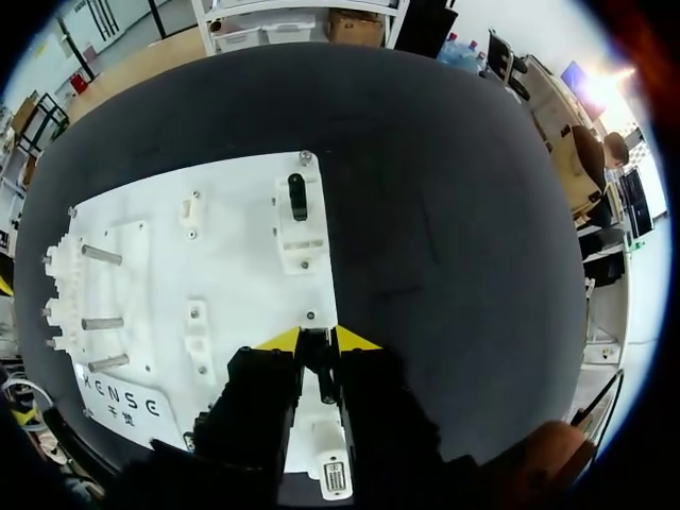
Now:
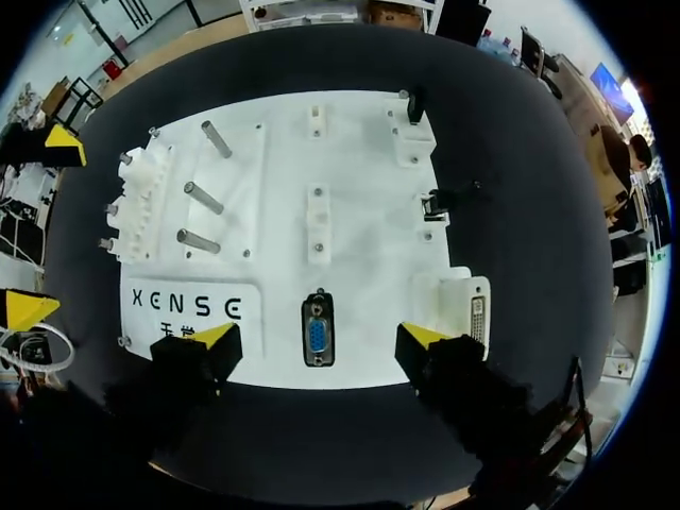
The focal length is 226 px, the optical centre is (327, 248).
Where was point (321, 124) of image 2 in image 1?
[196, 224]
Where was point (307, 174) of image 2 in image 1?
[187, 288]
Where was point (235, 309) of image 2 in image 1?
[153, 408]
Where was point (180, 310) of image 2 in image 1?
[117, 399]
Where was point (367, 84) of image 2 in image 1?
[265, 142]
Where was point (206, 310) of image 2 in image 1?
[134, 404]
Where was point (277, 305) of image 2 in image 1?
[183, 411]
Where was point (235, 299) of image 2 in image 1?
[151, 400]
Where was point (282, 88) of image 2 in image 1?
[173, 159]
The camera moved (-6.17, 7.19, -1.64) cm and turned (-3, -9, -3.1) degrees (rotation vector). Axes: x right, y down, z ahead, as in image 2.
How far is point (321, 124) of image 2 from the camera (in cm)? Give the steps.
Match in image 1: (196, 224)
Lens distortion: too large to triangulate
Estimated depth ~ 16.5 cm
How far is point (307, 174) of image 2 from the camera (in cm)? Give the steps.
Match in image 1: (187, 288)
Lens distortion: too large to triangulate
Estimated depth ~ 16.3 cm
